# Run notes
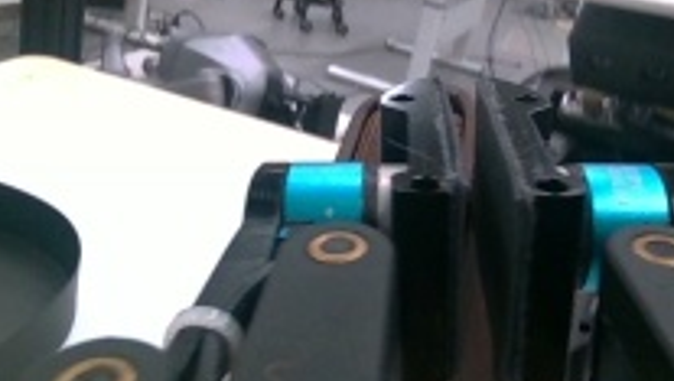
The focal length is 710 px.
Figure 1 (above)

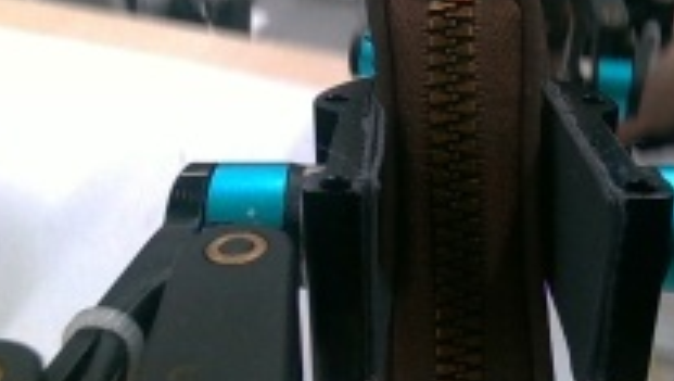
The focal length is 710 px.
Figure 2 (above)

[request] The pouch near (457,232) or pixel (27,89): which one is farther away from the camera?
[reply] pixel (27,89)
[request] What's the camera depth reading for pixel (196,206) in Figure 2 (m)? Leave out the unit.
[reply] 0.09
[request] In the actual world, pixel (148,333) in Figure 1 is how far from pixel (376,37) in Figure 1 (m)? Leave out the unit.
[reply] 3.24
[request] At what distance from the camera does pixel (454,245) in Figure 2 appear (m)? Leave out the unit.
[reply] 0.10
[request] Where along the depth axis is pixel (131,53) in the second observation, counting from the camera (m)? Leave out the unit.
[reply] 0.52
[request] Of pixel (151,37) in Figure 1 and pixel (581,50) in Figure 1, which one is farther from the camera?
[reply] pixel (151,37) in Figure 1
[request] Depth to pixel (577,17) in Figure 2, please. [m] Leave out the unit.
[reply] 0.21
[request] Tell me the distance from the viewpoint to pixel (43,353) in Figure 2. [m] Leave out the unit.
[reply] 0.28
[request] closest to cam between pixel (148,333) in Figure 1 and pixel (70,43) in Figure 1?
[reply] pixel (148,333) in Figure 1
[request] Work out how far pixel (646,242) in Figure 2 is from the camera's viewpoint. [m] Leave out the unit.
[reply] 0.07
